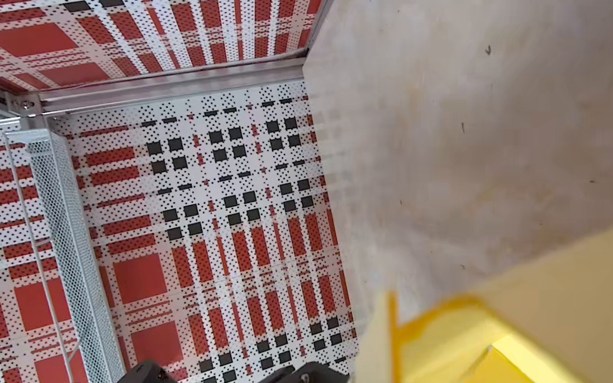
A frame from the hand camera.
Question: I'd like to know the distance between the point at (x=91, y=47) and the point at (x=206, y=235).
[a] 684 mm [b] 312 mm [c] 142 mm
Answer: [b]

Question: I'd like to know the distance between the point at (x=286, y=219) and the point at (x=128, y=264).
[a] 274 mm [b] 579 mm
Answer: [a]

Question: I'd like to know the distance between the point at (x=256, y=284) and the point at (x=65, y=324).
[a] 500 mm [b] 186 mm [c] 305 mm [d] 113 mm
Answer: [c]

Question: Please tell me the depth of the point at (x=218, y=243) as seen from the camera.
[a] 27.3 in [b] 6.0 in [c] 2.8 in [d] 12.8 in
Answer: [a]

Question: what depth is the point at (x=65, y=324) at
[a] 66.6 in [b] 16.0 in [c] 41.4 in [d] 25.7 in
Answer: [d]

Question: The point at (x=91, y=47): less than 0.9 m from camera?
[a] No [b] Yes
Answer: [b]

